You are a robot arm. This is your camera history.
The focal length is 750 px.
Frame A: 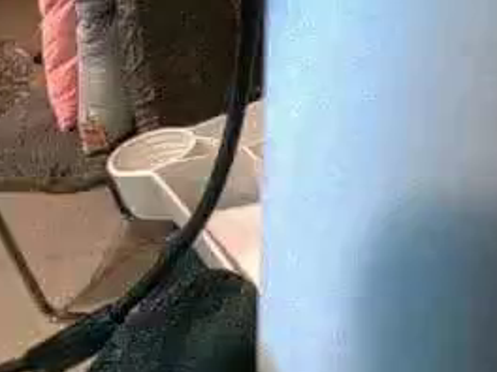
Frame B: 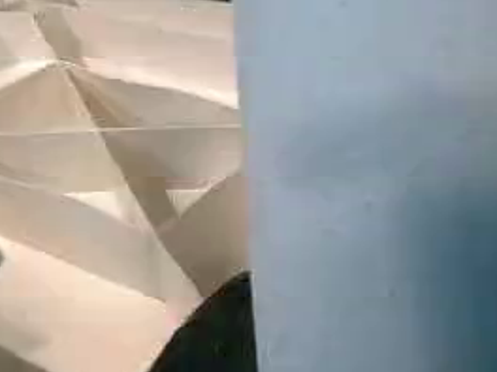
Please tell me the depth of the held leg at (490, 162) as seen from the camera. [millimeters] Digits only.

54

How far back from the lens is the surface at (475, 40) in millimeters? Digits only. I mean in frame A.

60

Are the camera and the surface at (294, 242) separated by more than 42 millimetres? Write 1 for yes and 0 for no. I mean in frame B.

1

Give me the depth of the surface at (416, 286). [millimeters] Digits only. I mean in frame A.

68

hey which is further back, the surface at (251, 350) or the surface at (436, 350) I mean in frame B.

surface at (251, 350)

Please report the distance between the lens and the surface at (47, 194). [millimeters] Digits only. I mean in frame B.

351

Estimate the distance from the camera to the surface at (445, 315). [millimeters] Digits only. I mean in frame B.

58

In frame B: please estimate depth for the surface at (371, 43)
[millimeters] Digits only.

55

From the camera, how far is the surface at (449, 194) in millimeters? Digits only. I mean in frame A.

65

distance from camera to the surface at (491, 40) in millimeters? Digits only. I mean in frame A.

60

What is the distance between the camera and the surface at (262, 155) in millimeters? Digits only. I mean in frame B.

66

